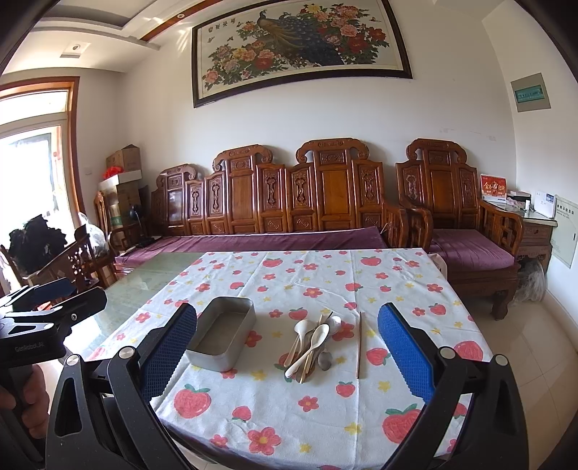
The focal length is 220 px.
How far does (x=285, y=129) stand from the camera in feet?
4.935

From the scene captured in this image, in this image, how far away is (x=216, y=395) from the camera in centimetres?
33.5

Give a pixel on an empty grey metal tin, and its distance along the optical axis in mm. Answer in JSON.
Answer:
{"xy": [220, 333], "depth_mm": 511}

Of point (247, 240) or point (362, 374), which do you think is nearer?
point (362, 374)

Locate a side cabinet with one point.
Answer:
(531, 231)

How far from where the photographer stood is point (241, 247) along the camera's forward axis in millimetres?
1380

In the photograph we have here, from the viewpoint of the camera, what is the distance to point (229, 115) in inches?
61.02

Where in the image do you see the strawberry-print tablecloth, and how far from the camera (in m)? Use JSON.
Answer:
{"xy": [289, 409], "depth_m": 0.305}

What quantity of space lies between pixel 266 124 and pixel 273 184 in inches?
18.91

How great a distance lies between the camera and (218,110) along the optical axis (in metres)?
1.550

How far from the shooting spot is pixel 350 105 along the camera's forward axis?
1328 mm

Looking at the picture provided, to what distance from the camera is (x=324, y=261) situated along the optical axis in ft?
2.744

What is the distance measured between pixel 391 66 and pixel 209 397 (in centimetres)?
198.9

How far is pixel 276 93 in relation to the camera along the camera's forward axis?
1415 millimetres

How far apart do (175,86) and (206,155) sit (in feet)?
2.823

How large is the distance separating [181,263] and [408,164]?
5.056 feet

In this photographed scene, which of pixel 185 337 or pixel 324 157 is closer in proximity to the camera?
pixel 185 337

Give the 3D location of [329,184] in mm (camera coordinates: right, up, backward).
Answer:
(286, 415, -1491)

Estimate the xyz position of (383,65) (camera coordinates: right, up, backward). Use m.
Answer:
(0.698, 1.304, -1.121)

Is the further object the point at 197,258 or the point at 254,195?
the point at 254,195
